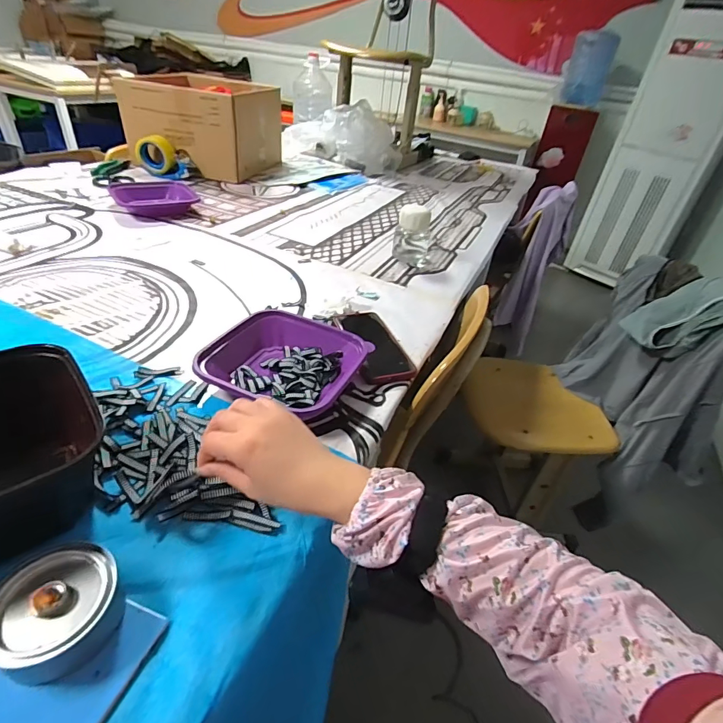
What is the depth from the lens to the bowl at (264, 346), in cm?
57.9
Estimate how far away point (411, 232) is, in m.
0.98
